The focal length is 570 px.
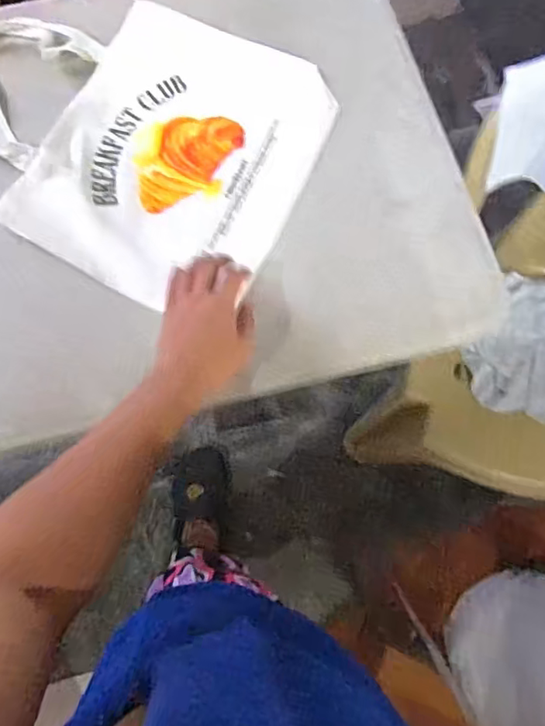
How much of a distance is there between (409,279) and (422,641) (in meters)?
0.990

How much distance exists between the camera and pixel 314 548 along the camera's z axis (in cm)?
139.9

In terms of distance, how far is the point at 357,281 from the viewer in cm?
68.4

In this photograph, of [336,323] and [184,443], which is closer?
[336,323]

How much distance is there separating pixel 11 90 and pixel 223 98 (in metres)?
0.280

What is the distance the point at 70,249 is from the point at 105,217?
0.185ft

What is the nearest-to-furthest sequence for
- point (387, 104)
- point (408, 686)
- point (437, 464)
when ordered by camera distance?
point (387, 104) → point (437, 464) → point (408, 686)

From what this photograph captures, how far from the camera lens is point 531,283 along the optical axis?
1019 millimetres

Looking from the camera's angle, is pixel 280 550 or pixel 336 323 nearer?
pixel 336 323

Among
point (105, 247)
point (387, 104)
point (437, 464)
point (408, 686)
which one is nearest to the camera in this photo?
point (105, 247)

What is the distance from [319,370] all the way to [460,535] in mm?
873

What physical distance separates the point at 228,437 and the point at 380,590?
49.2cm

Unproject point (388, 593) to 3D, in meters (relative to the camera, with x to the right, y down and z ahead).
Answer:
(0.264, 0.521, 1.381)

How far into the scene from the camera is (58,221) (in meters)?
0.658

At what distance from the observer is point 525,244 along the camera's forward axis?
98.6 cm

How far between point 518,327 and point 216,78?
65.3 centimetres

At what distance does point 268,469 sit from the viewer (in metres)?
1.385

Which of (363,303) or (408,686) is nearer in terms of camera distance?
(363,303)

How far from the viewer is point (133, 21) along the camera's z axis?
2.420 feet

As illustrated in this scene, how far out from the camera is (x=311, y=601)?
137.9cm

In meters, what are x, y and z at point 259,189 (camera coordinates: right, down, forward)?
(-0.017, -0.216, 0.693)

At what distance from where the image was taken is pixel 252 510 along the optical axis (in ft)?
4.502

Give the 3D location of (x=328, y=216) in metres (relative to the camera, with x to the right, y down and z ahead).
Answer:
(0.068, -0.181, 0.694)
